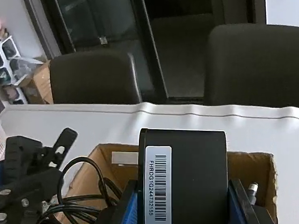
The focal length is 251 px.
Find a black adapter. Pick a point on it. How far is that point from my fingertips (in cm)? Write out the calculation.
Where the fingertips would meet: pixel (185, 191), depth: about 12.9 cm
Black adapter: pixel (183, 179), depth: about 11.2 cm
Forward = object depth - fingertip depth = 11.2 - 12.9 = -1.7 cm
Right of the fingertips: about -0.1 cm
Down from the fingertips: about -1.0 cm
Total distance = sqrt(forward^2 + right^2 + down^2) = sqrt((-1.7)^2 + (-0.1)^2 + (-1.0)^2) = 2.0 cm
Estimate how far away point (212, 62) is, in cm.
72.0
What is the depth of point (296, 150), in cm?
44.9
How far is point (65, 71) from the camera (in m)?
0.757
